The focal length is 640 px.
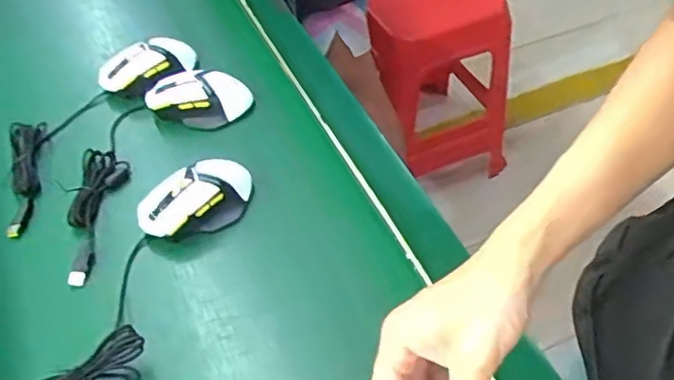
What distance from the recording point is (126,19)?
88.3 centimetres

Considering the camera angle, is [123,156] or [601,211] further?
[123,156]

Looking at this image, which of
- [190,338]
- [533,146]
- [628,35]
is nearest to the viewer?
[190,338]

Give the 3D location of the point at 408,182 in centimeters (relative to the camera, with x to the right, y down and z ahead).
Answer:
(7.6, -0.8, 68.1)

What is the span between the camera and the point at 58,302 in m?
0.585

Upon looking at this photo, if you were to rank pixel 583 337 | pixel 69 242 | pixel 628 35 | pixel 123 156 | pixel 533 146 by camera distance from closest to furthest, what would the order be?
pixel 583 337 → pixel 69 242 → pixel 123 156 → pixel 533 146 → pixel 628 35

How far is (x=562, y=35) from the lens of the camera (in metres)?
1.949

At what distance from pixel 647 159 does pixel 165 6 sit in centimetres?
70.4

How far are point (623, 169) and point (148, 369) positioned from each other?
40.3 centimetres

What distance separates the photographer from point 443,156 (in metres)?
1.486

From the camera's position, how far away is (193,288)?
60.2 cm

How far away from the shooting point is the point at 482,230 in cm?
146.4

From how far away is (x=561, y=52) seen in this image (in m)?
1.892

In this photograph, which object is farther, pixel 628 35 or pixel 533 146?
pixel 628 35

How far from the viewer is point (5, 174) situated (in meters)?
0.694

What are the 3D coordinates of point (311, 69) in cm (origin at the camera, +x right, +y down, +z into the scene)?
(-3.3, -15.4, 82.3)

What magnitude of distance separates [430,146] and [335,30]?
48.7 cm

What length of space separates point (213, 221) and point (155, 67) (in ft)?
0.757

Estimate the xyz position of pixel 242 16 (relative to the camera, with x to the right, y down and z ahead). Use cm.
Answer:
(-13.1, -23.9, 88.6)

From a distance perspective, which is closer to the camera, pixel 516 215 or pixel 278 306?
pixel 516 215

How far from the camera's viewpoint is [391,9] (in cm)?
129.3

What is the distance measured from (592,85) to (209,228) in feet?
4.929

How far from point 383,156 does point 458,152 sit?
825mm
